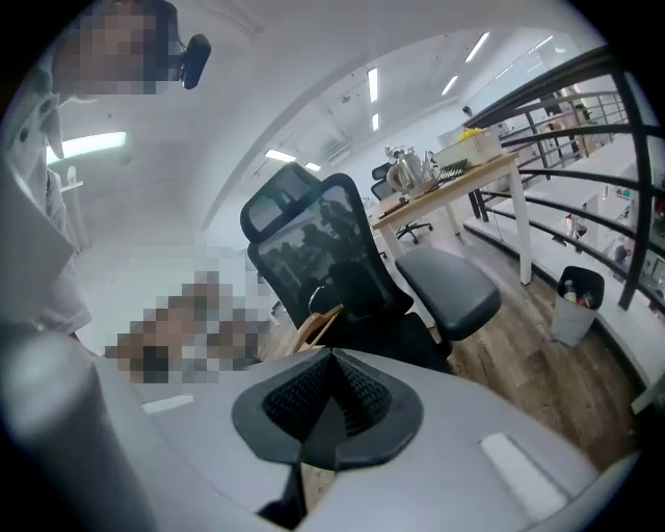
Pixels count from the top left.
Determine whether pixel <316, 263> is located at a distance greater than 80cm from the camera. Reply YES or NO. NO
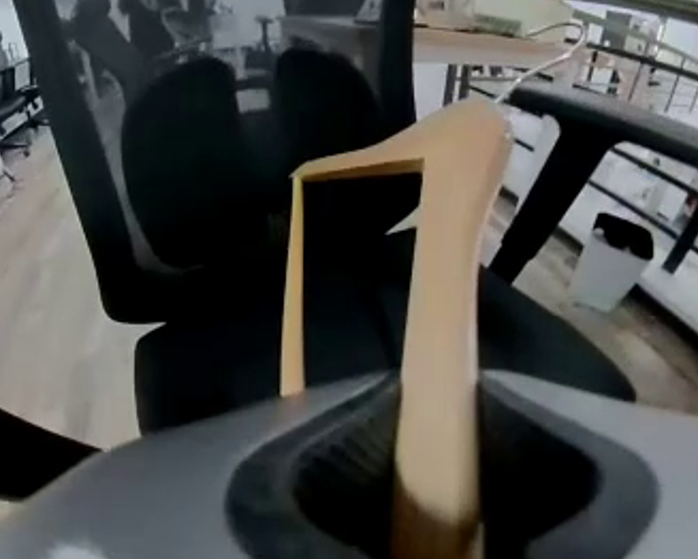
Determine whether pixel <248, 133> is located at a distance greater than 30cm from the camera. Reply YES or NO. YES
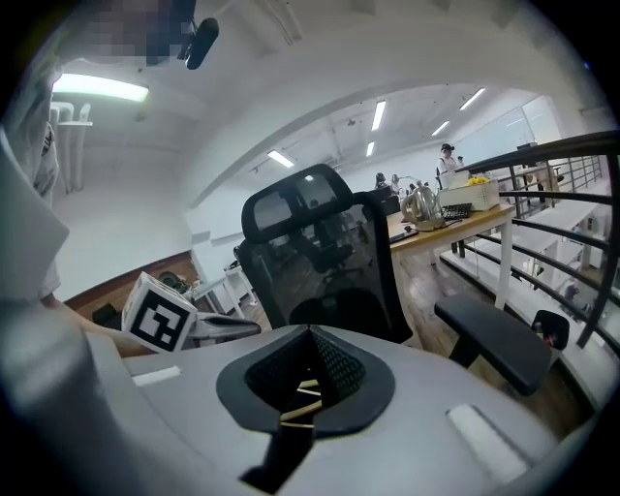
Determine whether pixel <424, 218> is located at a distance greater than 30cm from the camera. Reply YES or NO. YES
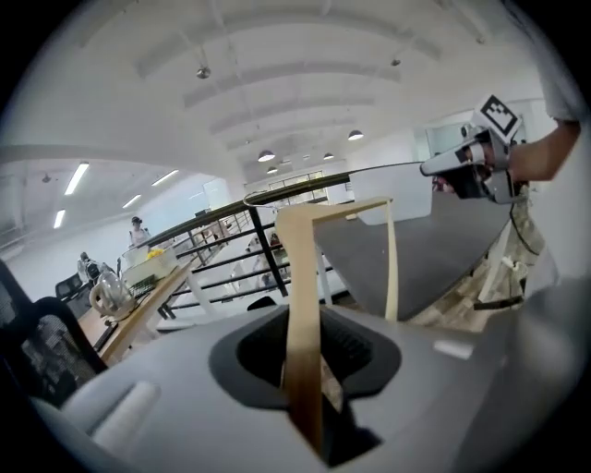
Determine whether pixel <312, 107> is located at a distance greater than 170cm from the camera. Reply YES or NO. YES
